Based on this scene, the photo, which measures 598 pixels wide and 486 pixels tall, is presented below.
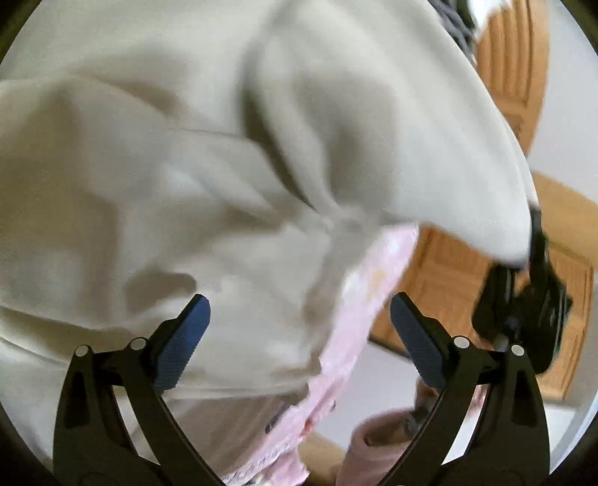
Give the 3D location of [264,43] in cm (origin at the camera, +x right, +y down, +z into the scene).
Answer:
(-1.9, -10.1, 9.0)

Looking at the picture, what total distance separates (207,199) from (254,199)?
0.102 ft

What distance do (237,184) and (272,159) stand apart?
0.026m

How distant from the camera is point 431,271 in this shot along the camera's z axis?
1250mm

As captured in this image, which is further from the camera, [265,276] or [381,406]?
[381,406]

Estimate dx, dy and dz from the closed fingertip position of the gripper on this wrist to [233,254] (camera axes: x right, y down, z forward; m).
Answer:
(-0.042, -0.021, 0.011)

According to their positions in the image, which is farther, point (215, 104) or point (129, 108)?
point (215, 104)

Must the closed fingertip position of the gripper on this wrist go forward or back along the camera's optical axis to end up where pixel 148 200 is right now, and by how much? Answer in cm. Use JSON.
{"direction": "back", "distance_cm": 3.8}

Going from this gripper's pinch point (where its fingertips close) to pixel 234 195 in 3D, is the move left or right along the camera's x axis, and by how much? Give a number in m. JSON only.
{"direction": "left", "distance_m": 0.037}

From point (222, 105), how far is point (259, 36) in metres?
0.045

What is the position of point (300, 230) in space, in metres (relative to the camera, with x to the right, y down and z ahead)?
(0.001, -0.002, 0.183)

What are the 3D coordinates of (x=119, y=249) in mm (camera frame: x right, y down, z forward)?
(-86, 8, 86)

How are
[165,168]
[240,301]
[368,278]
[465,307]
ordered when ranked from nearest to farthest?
1. [165,168]
2. [240,301]
3. [368,278]
4. [465,307]

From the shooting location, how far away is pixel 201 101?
0.091m

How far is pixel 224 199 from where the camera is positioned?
5.03 inches

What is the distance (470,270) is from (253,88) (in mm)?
1523

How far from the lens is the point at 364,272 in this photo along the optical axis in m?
0.405

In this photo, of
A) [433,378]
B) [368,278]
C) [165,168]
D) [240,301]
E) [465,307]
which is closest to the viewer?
[433,378]

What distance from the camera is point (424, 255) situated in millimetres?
1314

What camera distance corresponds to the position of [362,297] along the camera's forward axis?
0.456 metres

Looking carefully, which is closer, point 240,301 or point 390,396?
point 240,301

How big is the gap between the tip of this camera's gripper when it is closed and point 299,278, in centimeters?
7.7

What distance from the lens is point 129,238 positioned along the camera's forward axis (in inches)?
3.51

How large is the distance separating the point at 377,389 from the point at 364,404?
0.138 metres

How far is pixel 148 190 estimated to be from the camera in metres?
0.092

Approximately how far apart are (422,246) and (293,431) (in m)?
1.292

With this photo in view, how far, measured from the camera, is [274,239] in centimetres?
16.7
